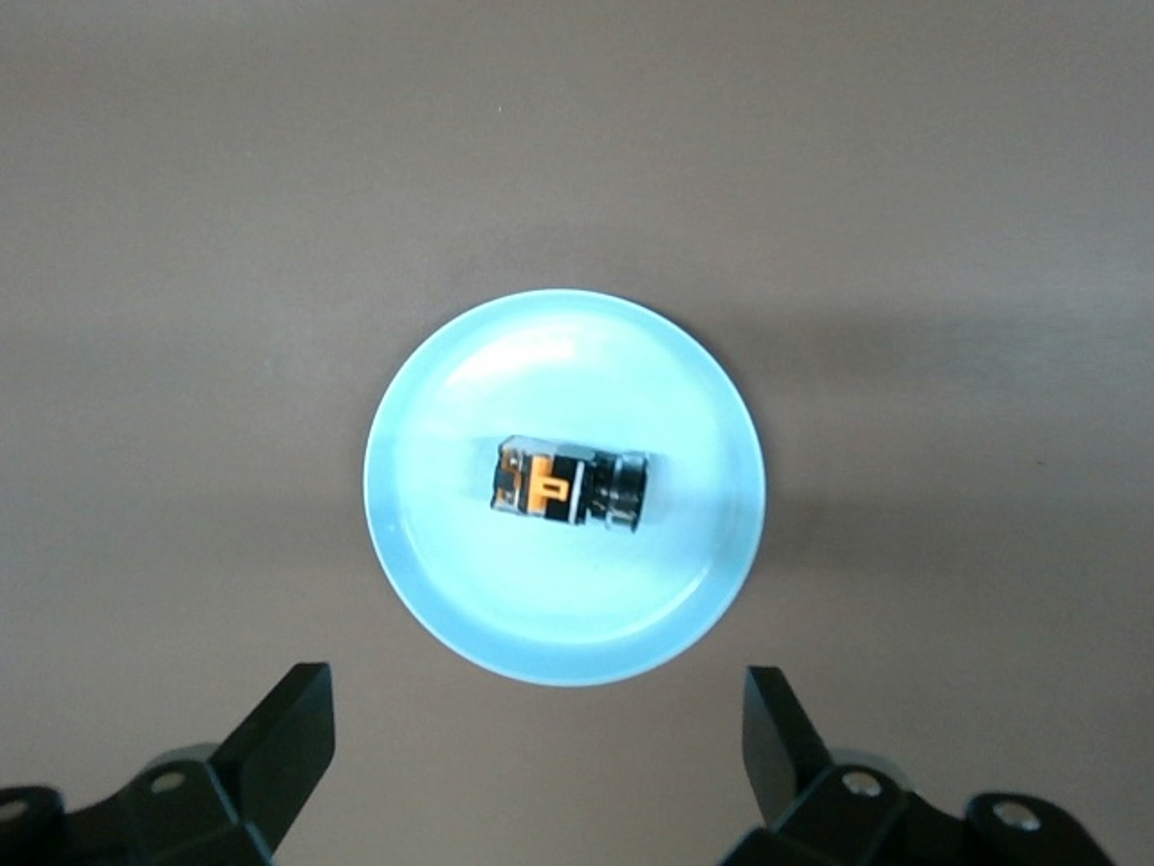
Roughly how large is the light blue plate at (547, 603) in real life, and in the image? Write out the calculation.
True size ≈ 18.5 cm
Edge pixels: (422, 345), (706, 630)
Size in pixels = √((706 − 422)² + (630 − 345)²) = 402 px
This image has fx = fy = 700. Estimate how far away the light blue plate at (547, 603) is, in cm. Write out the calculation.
Depth = focal length × true size / size in pixels = 700 × 18.5 / 402 = 32.2 cm
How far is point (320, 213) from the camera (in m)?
0.331
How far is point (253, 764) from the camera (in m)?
0.116
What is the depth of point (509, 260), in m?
0.326
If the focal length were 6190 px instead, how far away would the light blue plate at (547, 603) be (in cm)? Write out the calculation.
Depth = focal length × true size / size in pixels = 6190 × 18.5 / 402 = 284.9 cm
